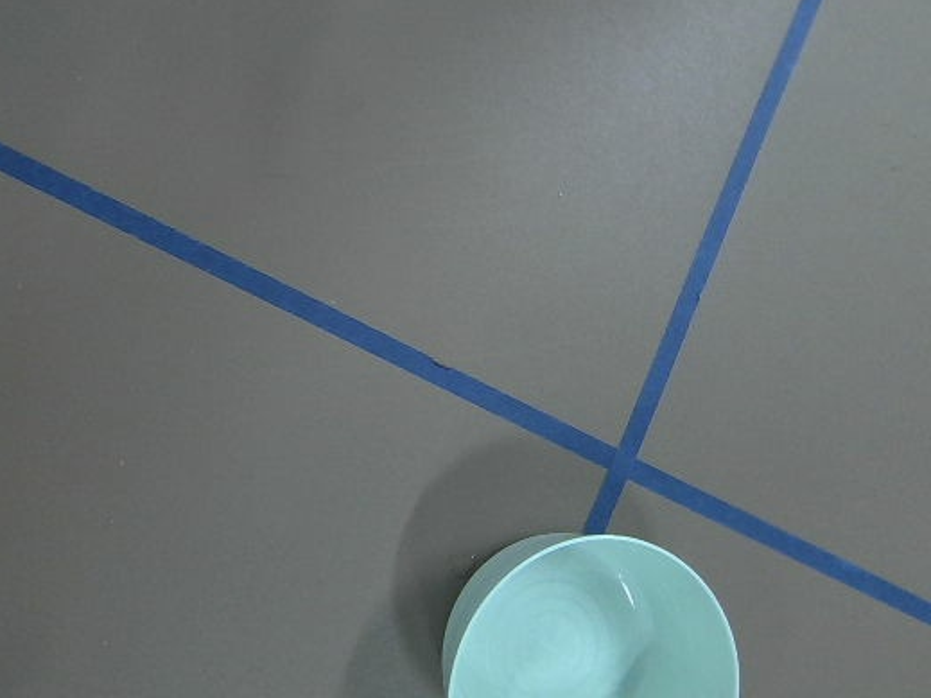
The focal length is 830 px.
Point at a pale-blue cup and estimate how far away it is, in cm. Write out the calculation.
Location: (565, 616)
Endpoints: (451, 615), (723, 615)
Span in pixels = 723 - 451 = 272 px
True span ≈ 10.6 cm
Depth = focal length · true span / span in pixels = 830 · 10.6 / 272 = 32.3 cm
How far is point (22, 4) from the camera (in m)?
0.33
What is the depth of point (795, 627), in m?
0.38
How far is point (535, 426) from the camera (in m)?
0.36
